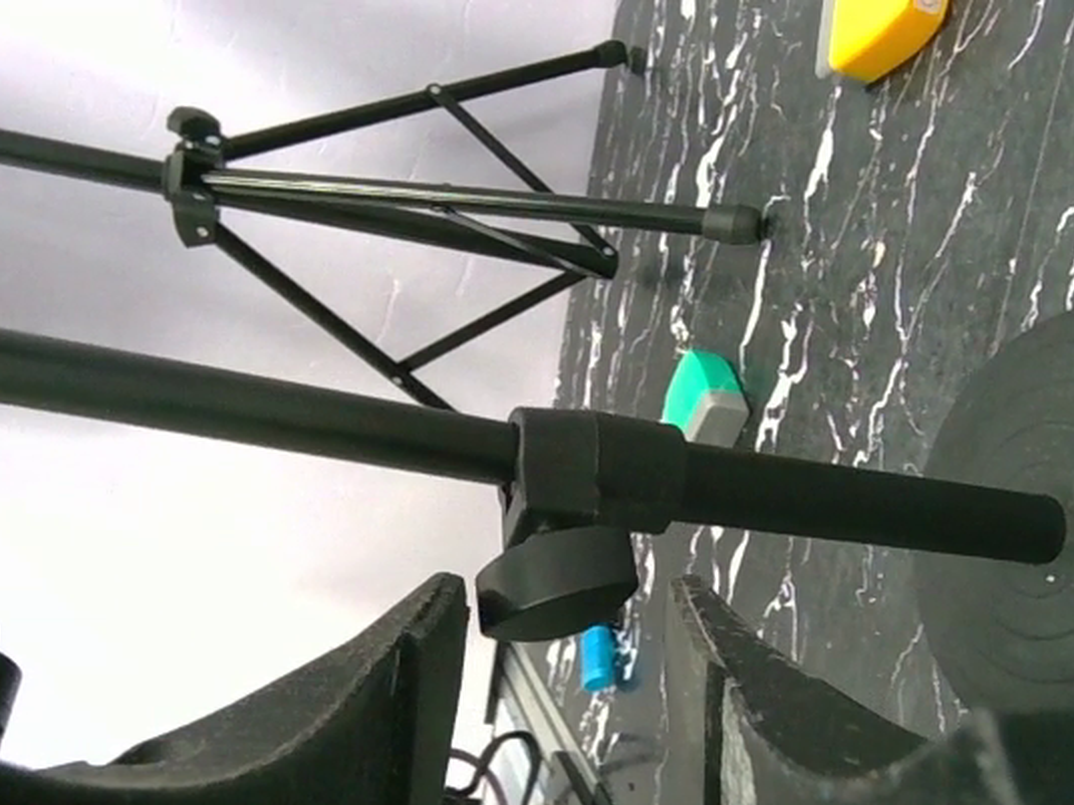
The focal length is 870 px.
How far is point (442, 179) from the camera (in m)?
0.70
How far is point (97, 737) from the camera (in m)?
0.70
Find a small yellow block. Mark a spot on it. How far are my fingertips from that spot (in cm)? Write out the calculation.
Where the fingertips would meet: at (559, 594), depth ≈ 14.9 cm
Small yellow block: at (868, 51), depth ≈ 30.4 cm
Ahead = object depth − fingertip depth = 30.4 − 14.9 = 15.5 cm
Right of the fingertips ≈ 10.0 cm
Down from the fingertips ≈ -17.2 cm
Total distance = √(ahead² + right² + down²) = √(15.5² + 10.0² + (-17.2)²) = 25.2 cm
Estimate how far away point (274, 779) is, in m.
0.06
